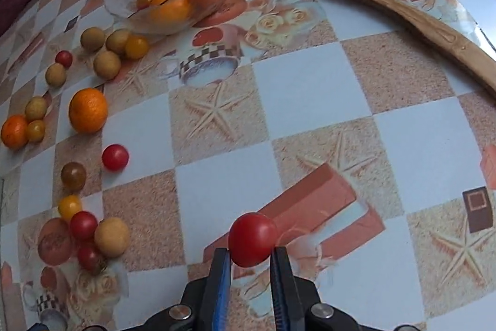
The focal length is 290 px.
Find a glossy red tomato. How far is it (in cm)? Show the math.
Position in the image: (252, 246)
Opposite edges: (252, 212), (252, 266)
Apparent size = 266 - 212 = 54 px
True size: about 2.3 cm
Distance = focal length * true size / apparent size = 290 * 2.3 / 54 = 12.4 cm
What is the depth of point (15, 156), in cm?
24.8
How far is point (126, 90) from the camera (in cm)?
21.7
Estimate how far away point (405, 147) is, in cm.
15.1
